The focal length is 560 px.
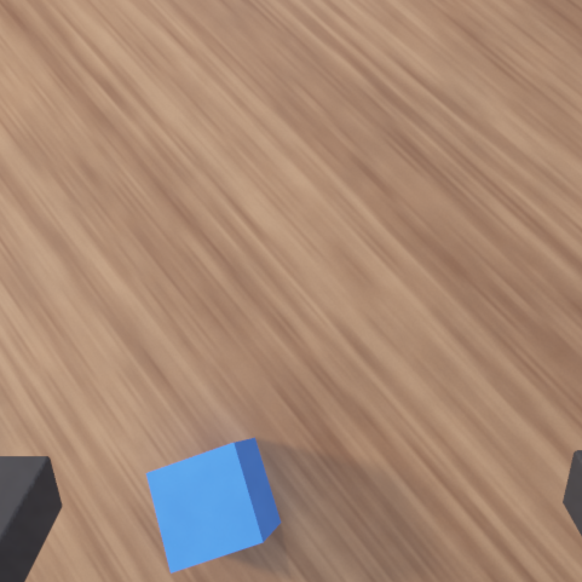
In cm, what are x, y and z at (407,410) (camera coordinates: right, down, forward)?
(4.6, 4.7, 22.0)

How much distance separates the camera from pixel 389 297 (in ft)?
0.756

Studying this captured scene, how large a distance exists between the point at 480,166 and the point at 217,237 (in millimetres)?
118

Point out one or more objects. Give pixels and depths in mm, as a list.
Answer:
- cube (213, 503): 192 mm

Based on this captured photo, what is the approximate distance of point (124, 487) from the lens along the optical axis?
0.762ft

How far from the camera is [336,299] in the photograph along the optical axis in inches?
9.20

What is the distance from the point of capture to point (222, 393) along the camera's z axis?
0.234 metres

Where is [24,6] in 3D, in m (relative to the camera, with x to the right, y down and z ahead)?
(-0.143, -0.153, 0.293)

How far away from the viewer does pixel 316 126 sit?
251 millimetres

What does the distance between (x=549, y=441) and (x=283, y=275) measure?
121 mm

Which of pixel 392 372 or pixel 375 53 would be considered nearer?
pixel 392 372

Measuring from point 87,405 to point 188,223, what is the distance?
9.1 centimetres

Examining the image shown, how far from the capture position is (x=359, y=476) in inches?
8.59

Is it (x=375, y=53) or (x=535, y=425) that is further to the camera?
(x=375, y=53)

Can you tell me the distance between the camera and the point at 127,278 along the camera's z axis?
0.824ft

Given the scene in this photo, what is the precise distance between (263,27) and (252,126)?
0.053 meters

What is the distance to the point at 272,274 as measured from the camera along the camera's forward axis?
241 mm
